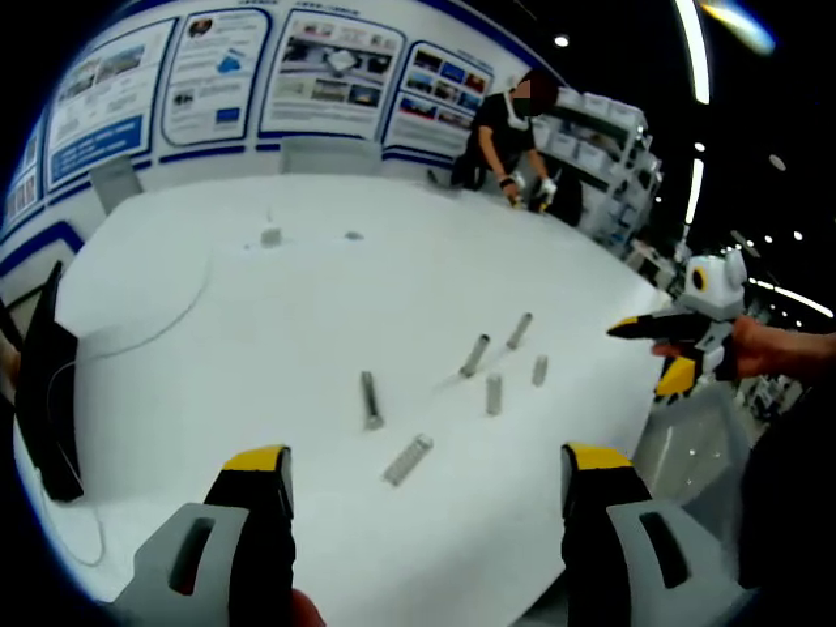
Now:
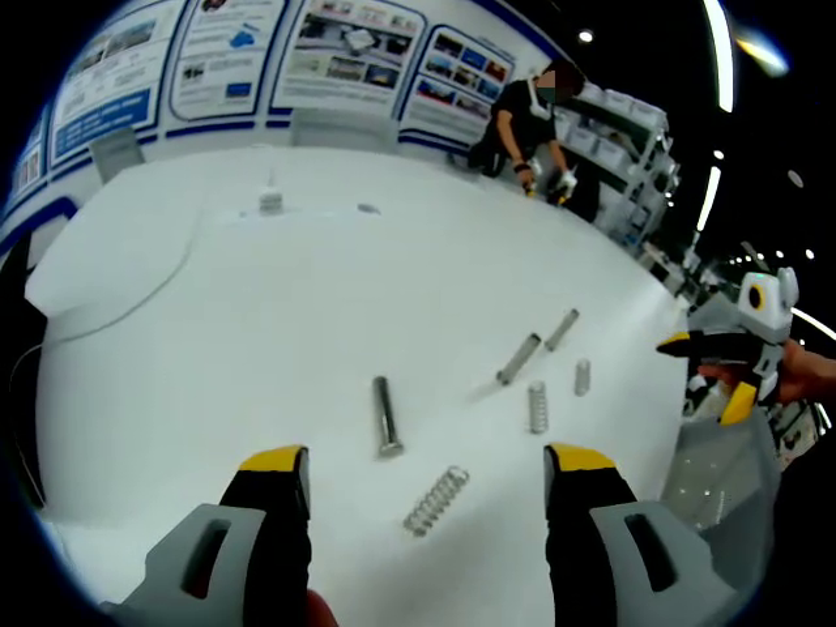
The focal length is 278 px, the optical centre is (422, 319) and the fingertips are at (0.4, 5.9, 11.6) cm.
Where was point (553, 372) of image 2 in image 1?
[513, 366]
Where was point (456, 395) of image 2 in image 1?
[428, 384]
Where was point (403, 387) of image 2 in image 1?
[384, 378]
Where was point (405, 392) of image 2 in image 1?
[386, 382]
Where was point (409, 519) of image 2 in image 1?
[387, 473]
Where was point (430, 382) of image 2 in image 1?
[405, 375]
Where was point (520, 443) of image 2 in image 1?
[478, 421]
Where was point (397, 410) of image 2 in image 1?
[379, 396]
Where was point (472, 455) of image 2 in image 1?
[437, 428]
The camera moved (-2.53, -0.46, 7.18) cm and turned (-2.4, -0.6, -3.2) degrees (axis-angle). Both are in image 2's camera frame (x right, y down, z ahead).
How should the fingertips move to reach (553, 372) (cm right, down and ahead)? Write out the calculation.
Same point in image 1: (513, 366)
Lens distortion: too large to triangulate
Depth ≈ 28.1 cm
Right of the camera ≈ 14.5 cm
Down from the camera ≈ 5.9 cm
From the fingertips = (right, down, depth) − fingertips = (14.5, 5.9, 28.1) − (0.4, 5.9, 11.6) = (14.1, 0.0, 16.5) cm
Between the fingers? no
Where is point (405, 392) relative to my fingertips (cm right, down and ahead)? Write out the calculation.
Same point in image 1: (386, 382)
Lens distortion: small
With the camera's turn undone = (386, 382) rotated by (2.4, 0.6, 3.2) degrees = (386, 368)
Disparity in y = 368 − 392 = -24 px
Pixels from centre = 368 − 319 = 49 px
Depth = (focal length × move down − pixels from centre × move ahead) ÷ disparity = (278 × (-0.46) − 49 × 7.18) ÷ (-24) = (-127.88 − 351.82) ÷ (-24) = -479.7 ÷ (-24) = 20.0 cm
Right of the camera ≈ -1.3 cm
Down from the camera ≈ 5.4 cm
From the fingertips = (right, down, depth) − fingertips = (-1.3, 5.4, 20.0) − (0.4, 5.9, 11.6) = (-1.7, -0.5, 8.4) cm
Between the fingers? no
